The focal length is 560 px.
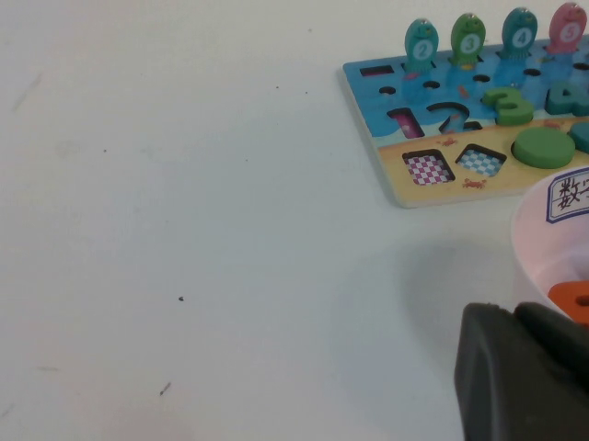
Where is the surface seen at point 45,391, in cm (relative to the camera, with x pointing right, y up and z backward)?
(-12.6, -8.3, -28.3)

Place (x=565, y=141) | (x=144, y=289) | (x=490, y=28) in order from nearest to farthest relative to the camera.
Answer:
(x=144, y=289), (x=565, y=141), (x=490, y=28)

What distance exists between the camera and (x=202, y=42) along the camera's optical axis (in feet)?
1.90

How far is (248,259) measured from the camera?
34.6 cm

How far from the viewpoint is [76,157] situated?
43.8 centimetres

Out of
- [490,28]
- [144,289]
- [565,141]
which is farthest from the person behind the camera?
[490,28]

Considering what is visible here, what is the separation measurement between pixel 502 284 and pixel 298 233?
12.6 centimetres

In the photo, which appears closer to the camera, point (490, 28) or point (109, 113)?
point (109, 113)

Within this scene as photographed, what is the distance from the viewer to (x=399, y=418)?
26.0 cm

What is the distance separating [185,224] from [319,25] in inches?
12.87

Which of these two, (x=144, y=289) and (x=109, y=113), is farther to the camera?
(x=109, y=113)

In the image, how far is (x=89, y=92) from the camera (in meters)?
0.51

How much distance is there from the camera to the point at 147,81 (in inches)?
20.53

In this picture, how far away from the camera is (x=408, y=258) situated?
339mm

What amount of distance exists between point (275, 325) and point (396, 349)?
6.6cm

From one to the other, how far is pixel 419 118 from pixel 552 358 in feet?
1.22

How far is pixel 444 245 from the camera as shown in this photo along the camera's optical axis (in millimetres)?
346

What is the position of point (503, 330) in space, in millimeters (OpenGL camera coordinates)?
(37, -19, -101)

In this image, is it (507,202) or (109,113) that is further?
(109,113)

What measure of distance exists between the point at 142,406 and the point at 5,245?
166mm

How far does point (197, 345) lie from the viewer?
29.9cm

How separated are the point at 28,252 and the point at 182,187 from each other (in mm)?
108

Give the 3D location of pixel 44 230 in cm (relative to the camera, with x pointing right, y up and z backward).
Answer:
(-16.8, -0.3, -37.7)
